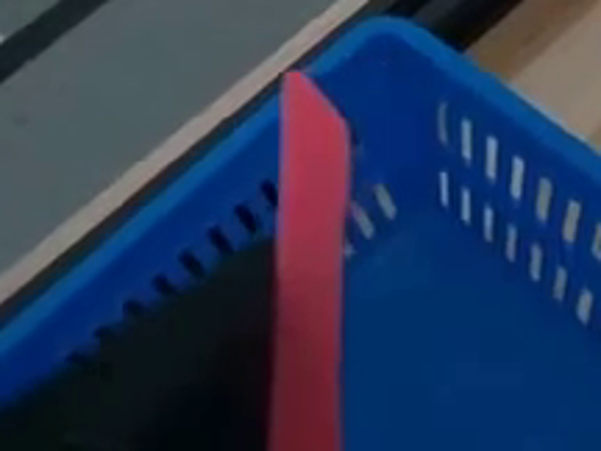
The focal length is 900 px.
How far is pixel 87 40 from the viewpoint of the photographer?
57.64 inches

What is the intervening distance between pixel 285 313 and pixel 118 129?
1299 millimetres

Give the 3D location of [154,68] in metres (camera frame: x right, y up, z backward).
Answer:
(-0.222, 0.244, -1.401)

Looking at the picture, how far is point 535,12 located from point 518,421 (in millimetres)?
113

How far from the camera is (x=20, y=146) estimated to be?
1.400 m

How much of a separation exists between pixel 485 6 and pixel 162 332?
178mm

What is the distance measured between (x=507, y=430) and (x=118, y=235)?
0.090m

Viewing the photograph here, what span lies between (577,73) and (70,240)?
13.7 cm

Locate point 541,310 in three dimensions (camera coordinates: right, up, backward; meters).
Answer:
(0.053, -0.019, -0.198)

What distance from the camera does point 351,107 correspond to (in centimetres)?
18.2

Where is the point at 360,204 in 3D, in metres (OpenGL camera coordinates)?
(0.014, 0.005, -0.208)

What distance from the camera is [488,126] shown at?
0.169m

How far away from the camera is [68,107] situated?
1.410m

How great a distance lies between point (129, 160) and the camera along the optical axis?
1335 mm

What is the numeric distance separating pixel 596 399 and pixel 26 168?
1.283 m

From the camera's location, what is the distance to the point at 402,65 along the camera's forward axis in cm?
17.7

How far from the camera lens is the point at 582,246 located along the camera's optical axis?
16.9 centimetres

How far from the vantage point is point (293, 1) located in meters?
1.390
